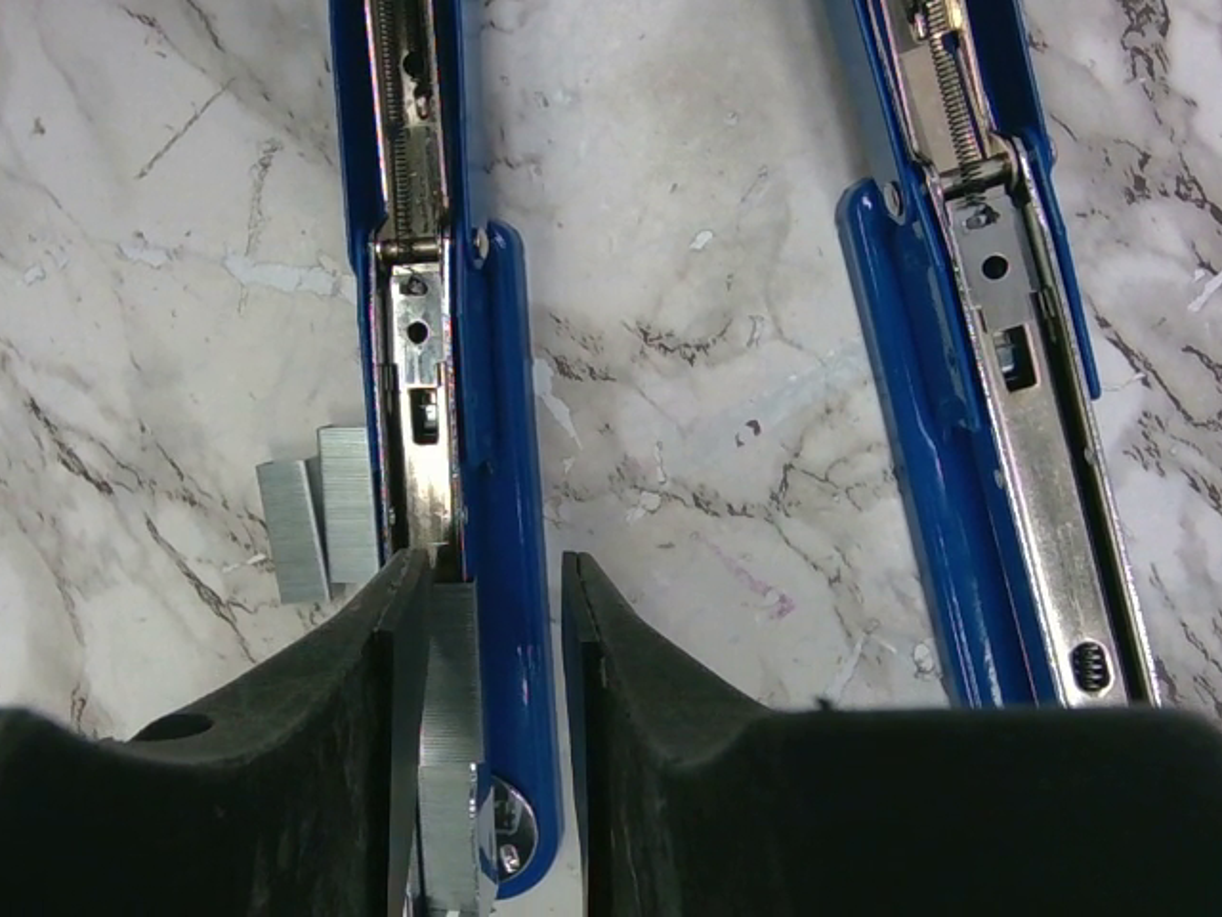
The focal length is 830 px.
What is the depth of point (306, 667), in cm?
9.1
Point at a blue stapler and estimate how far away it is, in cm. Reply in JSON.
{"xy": [949, 218], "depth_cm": 13.6}
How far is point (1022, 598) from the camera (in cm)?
14.6
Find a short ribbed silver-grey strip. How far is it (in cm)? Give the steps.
Location: (279, 476)
Endpoints: (279, 460), (306, 601)
Apparent span = √((306 − 279)² + (601 − 460)²) = 144 px
Real span ≈ 3.2 cm
Distance = focal length × real span ÷ apparent span = 830 × 3.2 ÷ 144 = 18.4 cm
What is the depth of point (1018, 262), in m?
0.135
